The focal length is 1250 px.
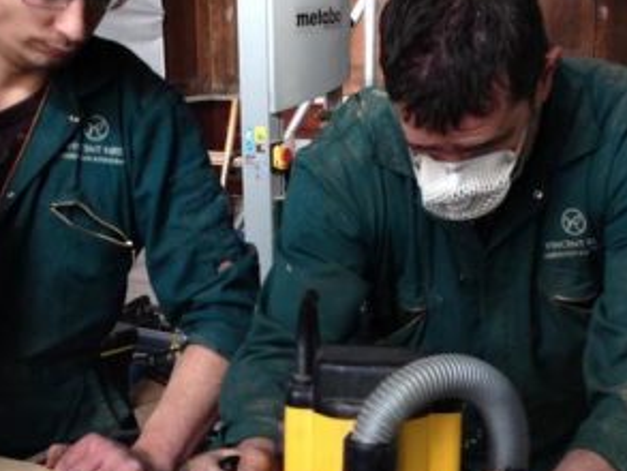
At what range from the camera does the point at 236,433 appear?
156 centimetres

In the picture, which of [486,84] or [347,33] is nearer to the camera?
[486,84]

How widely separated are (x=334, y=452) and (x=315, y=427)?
29 mm

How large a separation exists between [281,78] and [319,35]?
274mm

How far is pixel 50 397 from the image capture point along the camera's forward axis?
187cm

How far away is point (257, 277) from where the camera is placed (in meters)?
1.87

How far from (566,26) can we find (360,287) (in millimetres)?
5088

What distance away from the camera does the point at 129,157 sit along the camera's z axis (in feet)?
6.08

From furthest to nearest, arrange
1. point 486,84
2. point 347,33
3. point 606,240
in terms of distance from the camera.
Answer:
point 347,33 → point 606,240 → point 486,84

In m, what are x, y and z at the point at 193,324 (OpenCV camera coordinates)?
(-0.18, 0.13, 1.83)

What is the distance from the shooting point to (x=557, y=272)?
178 centimetres

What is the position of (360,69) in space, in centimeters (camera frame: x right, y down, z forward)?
(26, -93, 718)

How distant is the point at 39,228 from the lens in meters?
1.83

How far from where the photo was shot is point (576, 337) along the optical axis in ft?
5.96

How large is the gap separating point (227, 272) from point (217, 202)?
11 centimetres

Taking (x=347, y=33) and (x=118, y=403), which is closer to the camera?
(x=118, y=403)

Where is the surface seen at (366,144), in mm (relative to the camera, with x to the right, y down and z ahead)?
(74, -126, 1773)

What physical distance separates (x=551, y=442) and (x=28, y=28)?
0.96 metres

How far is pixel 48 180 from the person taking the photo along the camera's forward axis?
1812 mm

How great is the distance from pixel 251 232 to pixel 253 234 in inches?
0.7

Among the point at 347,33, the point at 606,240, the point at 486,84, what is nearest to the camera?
the point at 486,84

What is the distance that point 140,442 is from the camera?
5.49ft

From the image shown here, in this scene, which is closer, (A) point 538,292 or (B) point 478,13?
(B) point 478,13
